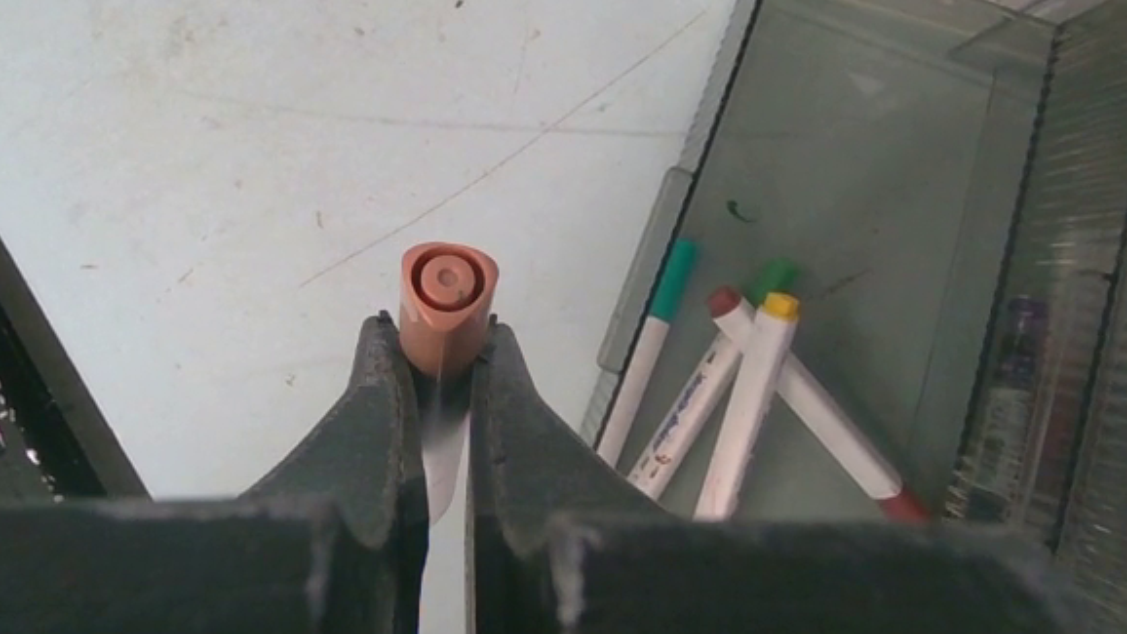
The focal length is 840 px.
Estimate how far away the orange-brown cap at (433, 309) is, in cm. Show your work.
Real size ≈ 1.1 cm
Edge pixels: (400, 308), (488, 312)
Size in pixels = √((488 - 400)² + (312 - 308)²) = 88 px
Depth = focal length × real size / size in pixels = 840 × 1.1 / 88 = 10.5 cm
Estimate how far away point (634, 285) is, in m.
0.317
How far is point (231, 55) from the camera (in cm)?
33.6
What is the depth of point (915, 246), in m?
0.314
